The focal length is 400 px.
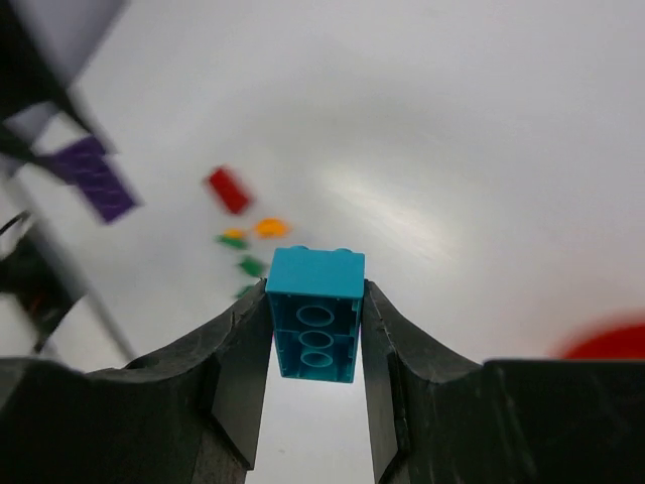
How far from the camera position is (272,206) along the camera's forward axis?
1.598ft

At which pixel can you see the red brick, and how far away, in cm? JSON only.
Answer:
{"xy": [229, 190], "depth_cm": 52.4}

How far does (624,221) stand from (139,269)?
0.57 meters

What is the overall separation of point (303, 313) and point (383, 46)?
0.43 m

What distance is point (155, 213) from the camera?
57.8cm

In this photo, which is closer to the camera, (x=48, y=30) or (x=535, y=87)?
(x=535, y=87)

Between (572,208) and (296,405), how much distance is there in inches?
12.79

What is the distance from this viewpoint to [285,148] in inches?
19.69

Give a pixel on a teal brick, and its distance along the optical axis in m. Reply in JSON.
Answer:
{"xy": [314, 313], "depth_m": 0.139}

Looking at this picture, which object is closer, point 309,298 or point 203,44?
point 309,298

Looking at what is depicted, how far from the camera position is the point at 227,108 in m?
0.56

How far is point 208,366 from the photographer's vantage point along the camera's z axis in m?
0.07

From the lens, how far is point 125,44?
2.392 feet

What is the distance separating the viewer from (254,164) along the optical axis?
0.52 m

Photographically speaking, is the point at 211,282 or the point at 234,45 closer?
the point at 211,282

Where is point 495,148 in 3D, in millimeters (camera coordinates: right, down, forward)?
(161, -89, 386)

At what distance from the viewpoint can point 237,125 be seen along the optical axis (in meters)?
0.55

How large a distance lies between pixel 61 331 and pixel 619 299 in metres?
0.71

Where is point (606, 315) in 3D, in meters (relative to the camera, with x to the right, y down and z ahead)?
(0.221, 0.060, 0.315)
